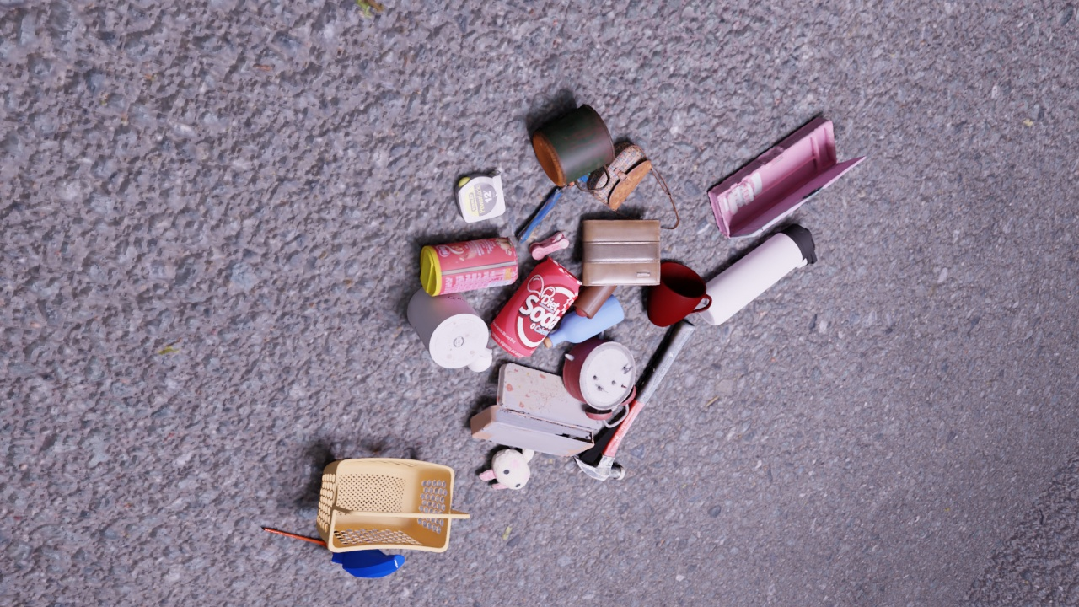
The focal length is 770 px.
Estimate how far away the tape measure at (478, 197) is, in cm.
103.5
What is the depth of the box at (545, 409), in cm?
125.4
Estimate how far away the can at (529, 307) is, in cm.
112.7
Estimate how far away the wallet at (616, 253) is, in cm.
114.2
